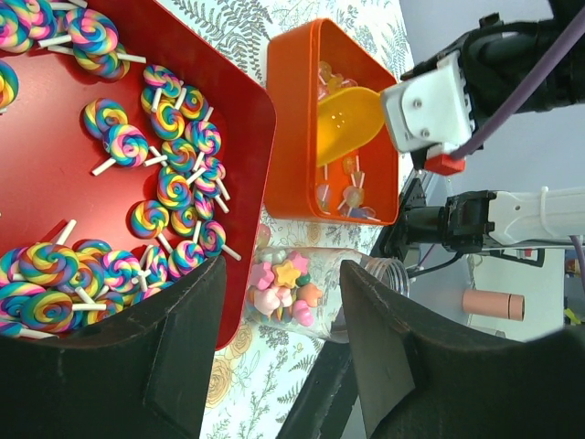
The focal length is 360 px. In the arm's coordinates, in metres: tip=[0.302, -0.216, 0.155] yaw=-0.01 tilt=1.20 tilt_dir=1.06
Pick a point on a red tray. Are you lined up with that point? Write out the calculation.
Red tray: pixel (49, 155)
Spot straight below the gripper: (135, 260)
Offset right in the picture ≈ -0.047 m
Offset up in the picture ≈ 0.060 m
Picture right, in the arm's axes = (cos(yaw), sin(yaw)) = (cos(-0.01), sin(-0.01)) = (1.000, -0.010)
Picture up, in the arm's axes = (-sin(yaw), cos(yaw)) = (0.010, 1.000)
Move = offset right × picture right + offset up × picture up = -0.047 × (1.000, -0.010) + 0.060 × (0.010, 1.000) = (-0.046, 0.060) m
Target = tip + move = (0.302, -0.216) + (-0.046, 0.060) = (0.256, -0.156) m
Length of the move = √((-0.046)² + 0.060²) = 0.076 m
Lined up (within 0.02 m)? 0.076 ≥ 0.02, so no
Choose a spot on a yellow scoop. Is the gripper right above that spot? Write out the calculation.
Yellow scoop: pixel (350, 116)
Spot straight below the gripper: (135, 260)
Offset right in the picture ≈ 0.203 m
Offset up in the picture ≈ 0.144 m
Picture right, in the arm's axes = (cos(yaw), sin(yaw)) = (cos(-0.01), sin(-0.01)) = (1.000, -0.010)
Picture up, in the arm's axes = (-sin(yaw), cos(yaw)) = (0.010, 1.000)
Move = offset right × picture right + offset up × picture up = 0.203 × (1.000, -0.010) + 0.144 × (0.010, 1.000) = (0.204, 0.142) m
Target = tip + move = (0.302, -0.216) + (0.204, 0.142) = (0.506, -0.074) m
Length of the move = √(0.204² + 0.142²) = 0.249 m
Lined up (within 0.02 m)? 0.249 ≥ 0.02, so no
